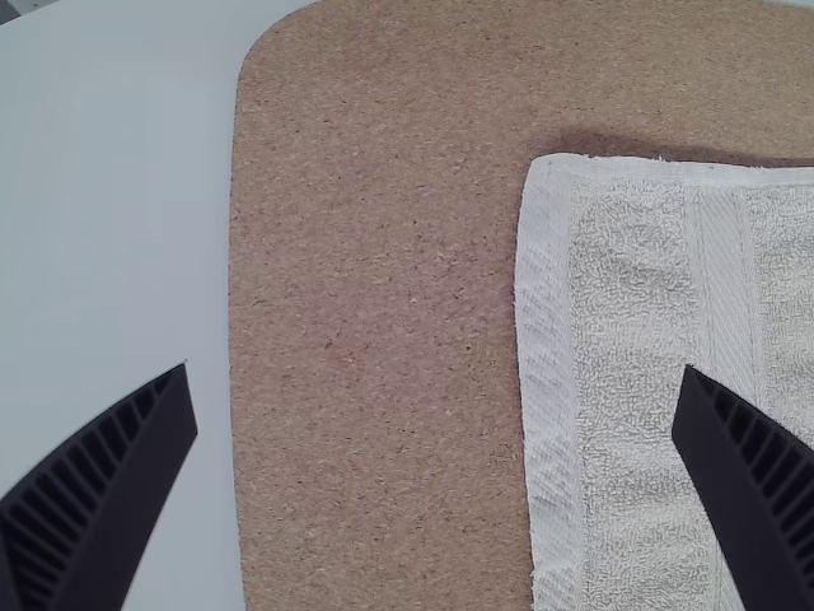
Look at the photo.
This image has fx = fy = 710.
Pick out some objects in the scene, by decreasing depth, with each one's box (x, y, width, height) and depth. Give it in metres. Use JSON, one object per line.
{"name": "brown cork mat", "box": [230, 0, 584, 611], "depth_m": 0.245}
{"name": "white towel", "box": [515, 154, 299, 457], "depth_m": 0.235}

